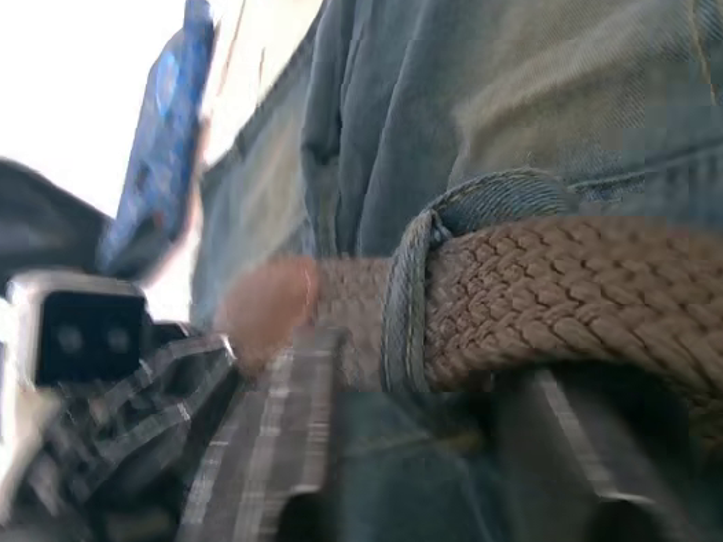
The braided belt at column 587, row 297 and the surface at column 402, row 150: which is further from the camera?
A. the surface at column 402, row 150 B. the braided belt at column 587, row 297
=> A
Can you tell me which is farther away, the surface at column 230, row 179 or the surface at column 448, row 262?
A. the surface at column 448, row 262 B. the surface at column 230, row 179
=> B
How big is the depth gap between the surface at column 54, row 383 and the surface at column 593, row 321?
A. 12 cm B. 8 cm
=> A
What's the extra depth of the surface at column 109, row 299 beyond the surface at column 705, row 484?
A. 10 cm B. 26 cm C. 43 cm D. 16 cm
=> A
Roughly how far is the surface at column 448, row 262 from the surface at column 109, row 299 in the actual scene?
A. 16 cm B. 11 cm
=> A
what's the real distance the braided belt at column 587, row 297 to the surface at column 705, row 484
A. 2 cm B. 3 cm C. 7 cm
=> C
